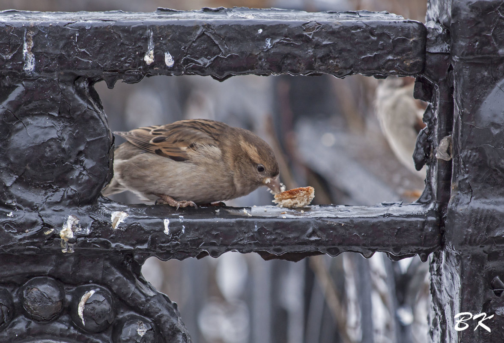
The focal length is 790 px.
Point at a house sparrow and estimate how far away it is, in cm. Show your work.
Position in the image: (192, 163)
Edges: (114, 165), (277, 163)
Span in pixels = sqrt((277 - 114)^2 + (165 - 163)^2) = 163 px
True span: about 9.4 cm
Distance = focal length * true span / span in pixels = 790 * 9.4 / 163 = 45.6 cm
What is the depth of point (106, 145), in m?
0.31
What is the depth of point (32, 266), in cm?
31.7
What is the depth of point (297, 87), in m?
0.66
